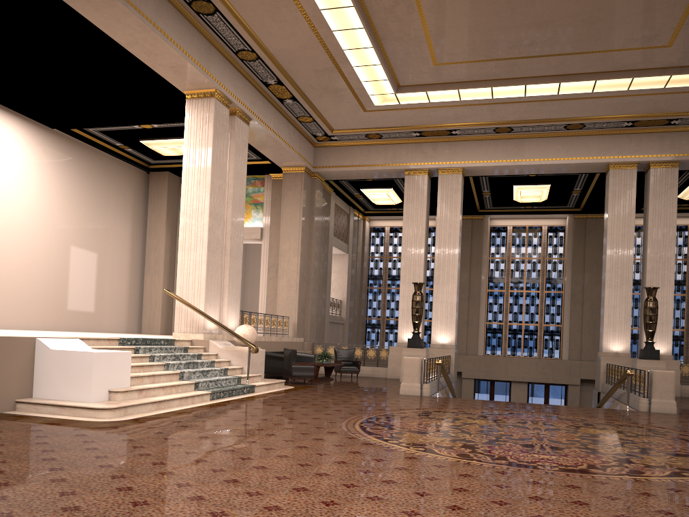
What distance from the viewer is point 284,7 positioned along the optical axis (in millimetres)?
11911

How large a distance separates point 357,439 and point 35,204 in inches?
500

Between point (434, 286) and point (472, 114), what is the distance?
4.90 metres

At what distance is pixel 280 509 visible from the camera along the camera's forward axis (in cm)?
377

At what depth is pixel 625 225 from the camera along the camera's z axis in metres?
16.8

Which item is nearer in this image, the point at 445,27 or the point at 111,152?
the point at 445,27

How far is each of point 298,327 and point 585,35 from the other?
10737mm

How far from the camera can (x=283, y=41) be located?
13.2 m

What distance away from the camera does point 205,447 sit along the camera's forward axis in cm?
578

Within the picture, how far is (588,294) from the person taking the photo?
2305cm

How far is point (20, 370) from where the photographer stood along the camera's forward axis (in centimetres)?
775

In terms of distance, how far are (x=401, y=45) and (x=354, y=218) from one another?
11585mm

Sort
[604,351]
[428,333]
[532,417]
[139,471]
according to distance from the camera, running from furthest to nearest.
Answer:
[428,333] → [604,351] → [532,417] → [139,471]

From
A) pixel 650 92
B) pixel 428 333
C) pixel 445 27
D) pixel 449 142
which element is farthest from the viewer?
pixel 428 333

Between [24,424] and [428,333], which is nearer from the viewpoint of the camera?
[24,424]

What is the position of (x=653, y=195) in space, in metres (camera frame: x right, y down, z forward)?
(8.46, -1.71, 16.73)

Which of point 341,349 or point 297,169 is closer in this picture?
point 341,349

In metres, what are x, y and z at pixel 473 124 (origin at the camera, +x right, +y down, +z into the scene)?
(3.61, -3.72, 17.30)

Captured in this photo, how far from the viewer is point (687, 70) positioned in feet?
45.1

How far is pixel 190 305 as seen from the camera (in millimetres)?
12172

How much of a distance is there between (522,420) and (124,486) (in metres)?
6.63

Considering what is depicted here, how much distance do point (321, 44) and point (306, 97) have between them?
284 centimetres

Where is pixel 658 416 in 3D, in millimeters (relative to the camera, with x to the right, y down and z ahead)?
(5639, 2821, 10503)
